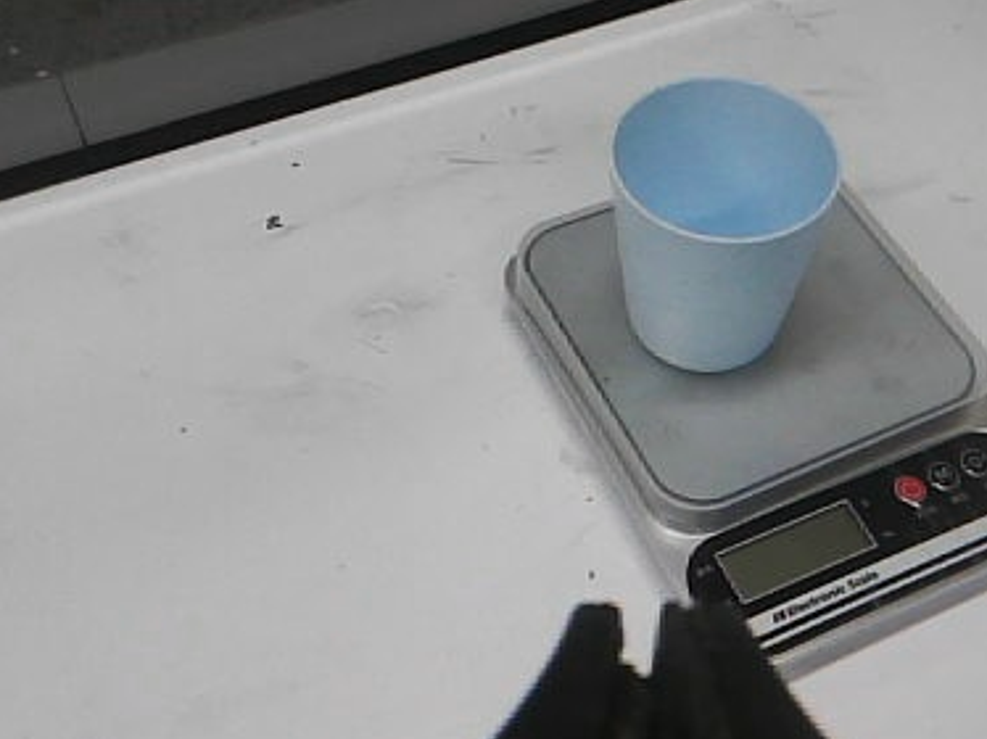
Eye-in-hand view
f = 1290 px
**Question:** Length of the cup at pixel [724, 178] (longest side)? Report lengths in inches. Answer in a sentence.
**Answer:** I'd guess 3.8 in.

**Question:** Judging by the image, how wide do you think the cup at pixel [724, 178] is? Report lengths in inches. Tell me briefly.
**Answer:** About 2.6 in.

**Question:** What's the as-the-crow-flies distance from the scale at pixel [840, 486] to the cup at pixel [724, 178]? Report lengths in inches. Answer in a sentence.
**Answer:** I get 4.6 in.

